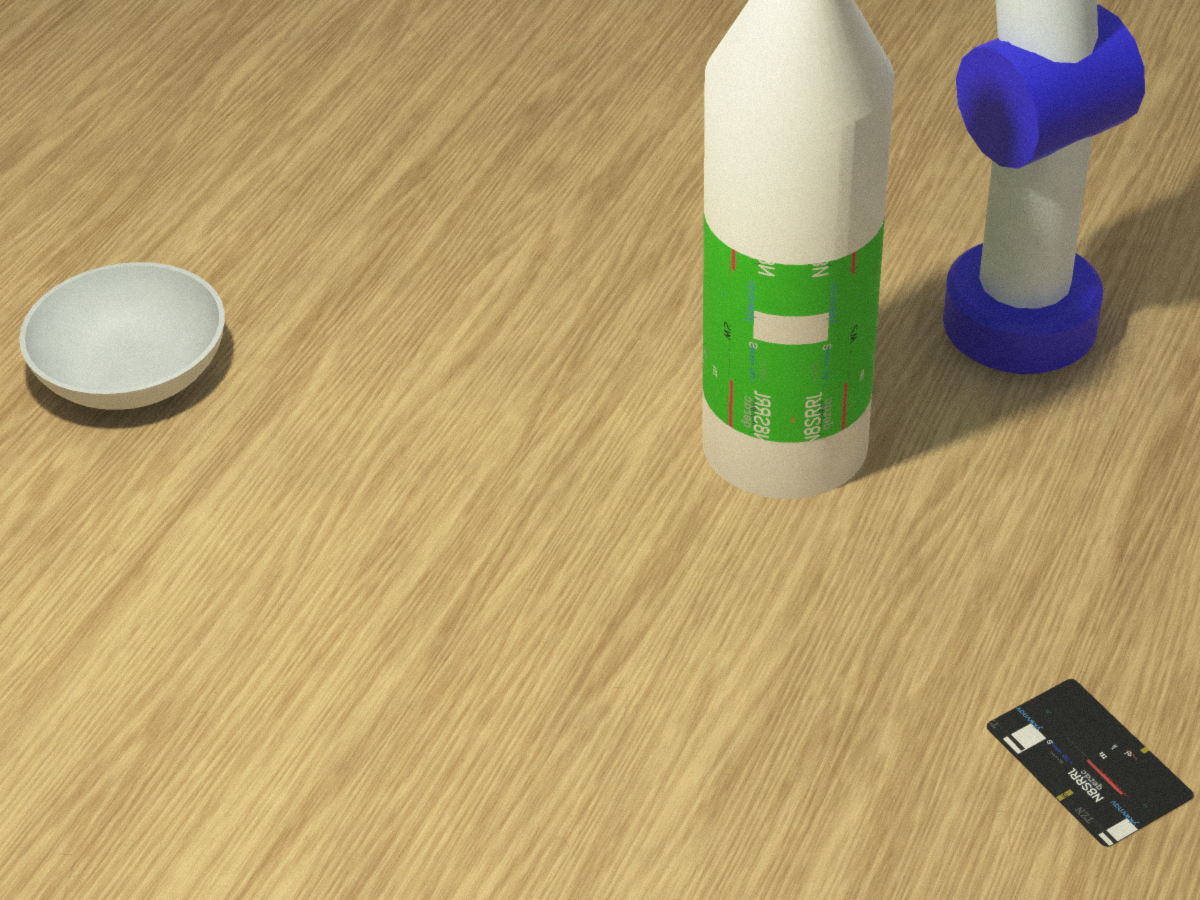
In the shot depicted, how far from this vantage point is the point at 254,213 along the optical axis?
4.635 feet

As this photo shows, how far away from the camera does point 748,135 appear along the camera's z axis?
42.37 inches

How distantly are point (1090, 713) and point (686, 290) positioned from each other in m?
0.369

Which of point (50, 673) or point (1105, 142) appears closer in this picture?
point (50, 673)

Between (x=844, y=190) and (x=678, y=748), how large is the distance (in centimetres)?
27.1

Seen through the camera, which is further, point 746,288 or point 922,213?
point 922,213

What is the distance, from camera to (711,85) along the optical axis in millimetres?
1088

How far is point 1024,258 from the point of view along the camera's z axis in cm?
125.3

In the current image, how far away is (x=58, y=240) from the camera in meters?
1.398

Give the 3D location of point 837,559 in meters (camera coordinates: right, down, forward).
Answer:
(0.120, 0.055, 1.191)

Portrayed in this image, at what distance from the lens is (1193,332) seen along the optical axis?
1.312 m

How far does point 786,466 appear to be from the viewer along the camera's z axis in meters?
1.208

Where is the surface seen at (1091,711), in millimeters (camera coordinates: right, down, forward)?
(232, 123, 1113)

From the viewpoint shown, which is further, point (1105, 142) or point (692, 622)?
point (1105, 142)

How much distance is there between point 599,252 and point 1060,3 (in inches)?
13.06

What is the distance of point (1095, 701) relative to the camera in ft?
3.665

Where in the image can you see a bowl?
(123,334)

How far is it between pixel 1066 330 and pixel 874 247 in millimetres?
180
